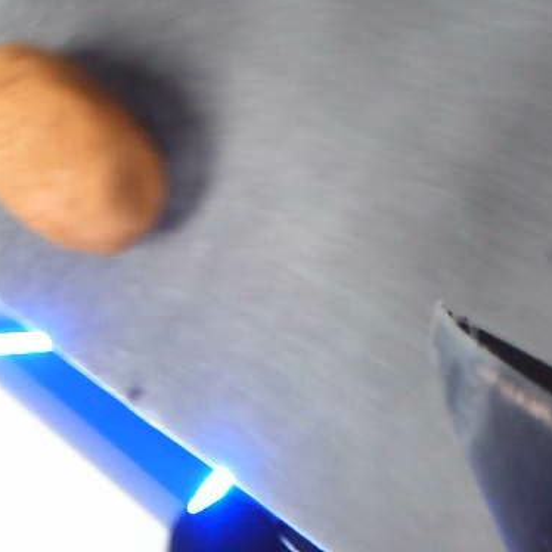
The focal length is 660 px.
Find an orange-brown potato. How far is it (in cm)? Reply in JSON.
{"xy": [59, 152], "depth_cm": 23.7}
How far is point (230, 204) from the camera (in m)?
0.257
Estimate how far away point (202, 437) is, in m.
0.255
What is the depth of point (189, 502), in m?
0.257
